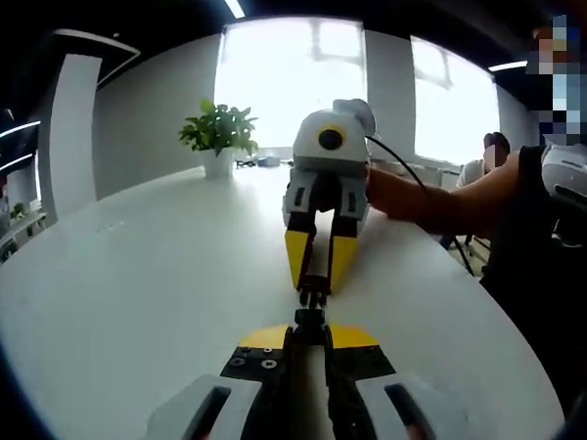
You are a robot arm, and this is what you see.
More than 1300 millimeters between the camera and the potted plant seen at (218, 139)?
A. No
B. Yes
A
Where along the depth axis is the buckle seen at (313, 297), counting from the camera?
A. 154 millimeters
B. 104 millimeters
A
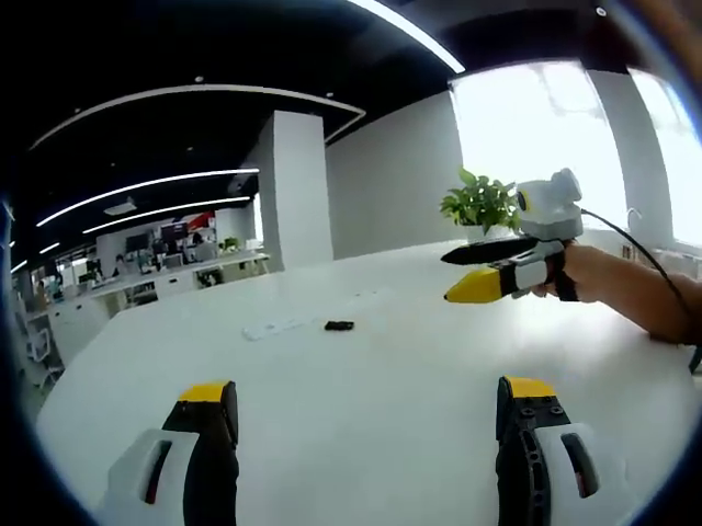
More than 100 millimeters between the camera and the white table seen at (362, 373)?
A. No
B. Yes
B
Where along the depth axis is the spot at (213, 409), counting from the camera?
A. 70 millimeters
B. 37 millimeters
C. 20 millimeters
A
